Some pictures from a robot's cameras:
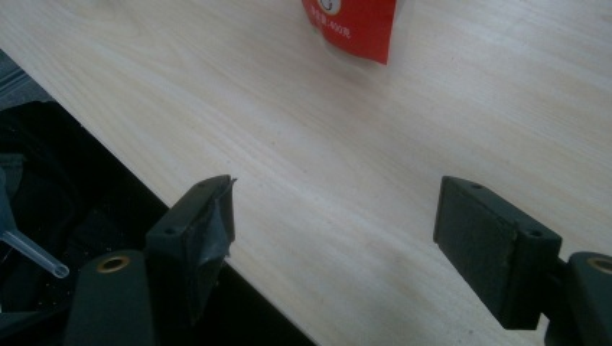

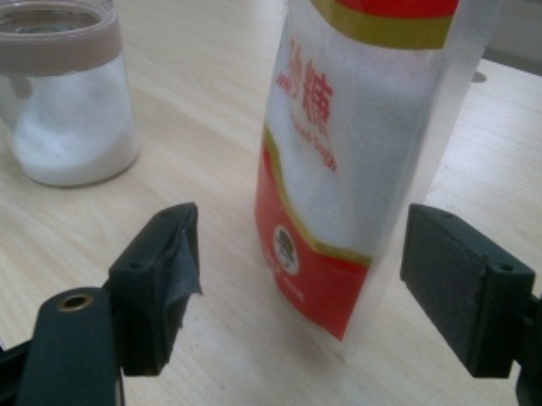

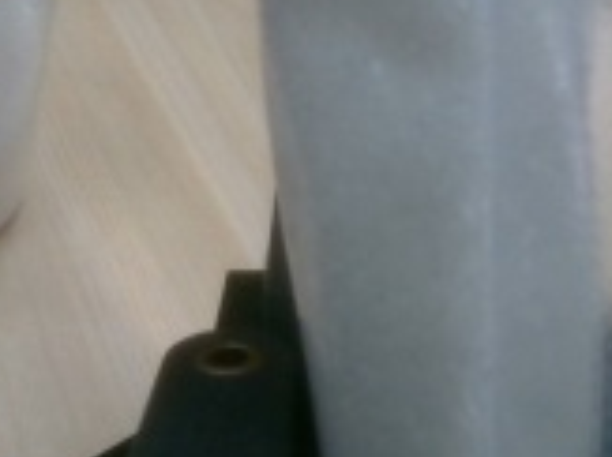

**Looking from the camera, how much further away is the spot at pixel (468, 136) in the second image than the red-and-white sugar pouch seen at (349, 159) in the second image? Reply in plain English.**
About 22.3 centimetres.

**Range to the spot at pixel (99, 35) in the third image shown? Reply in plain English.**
Somewhere near 30.7 centimetres.

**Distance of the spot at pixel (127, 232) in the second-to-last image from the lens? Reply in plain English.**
Depth: 21.2 centimetres.

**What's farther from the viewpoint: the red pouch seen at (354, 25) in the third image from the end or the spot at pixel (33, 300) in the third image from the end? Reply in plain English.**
It's the spot at pixel (33, 300) in the third image from the end.

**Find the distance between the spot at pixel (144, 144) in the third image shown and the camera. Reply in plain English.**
Depth: 26.6 centimetres.

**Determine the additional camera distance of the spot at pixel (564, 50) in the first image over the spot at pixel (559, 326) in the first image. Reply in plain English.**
The spot at pixel (564, 50) in the first image sits 11.9 centimetres further back.

